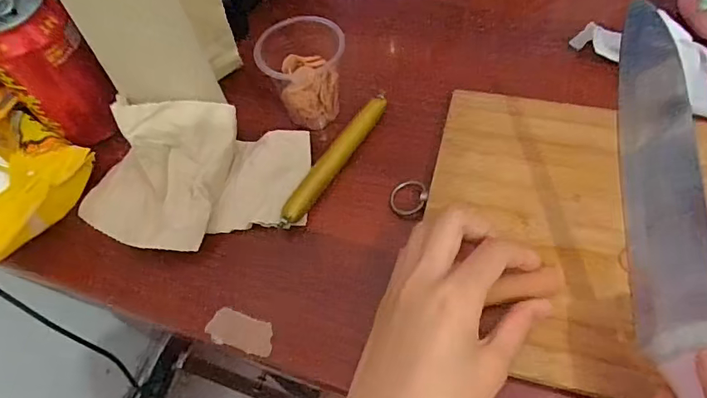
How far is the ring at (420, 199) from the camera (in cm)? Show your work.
Edge pixels: (389, 198), (427, 198)
Actual size ≈ 2.8 cm
Apparent size = 427 - 389 = 38 px
Focal length ≈ 470 px
Distance from the camera = focal length * actual size / apparent size = 470 * 2.8 / 38 = 34.6 cm
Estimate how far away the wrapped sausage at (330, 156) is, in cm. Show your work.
Edge pixels: (382, 95), (281, 226)
Actual size ≈ 12.3 cm
Apparent size = sqrt((382 - 281)^2 + (226 - 95)^2) = 165 px
Distance from the camera = focal length * actual size / apparent size = 470 * 12.3 / 165 = 35.0 cm
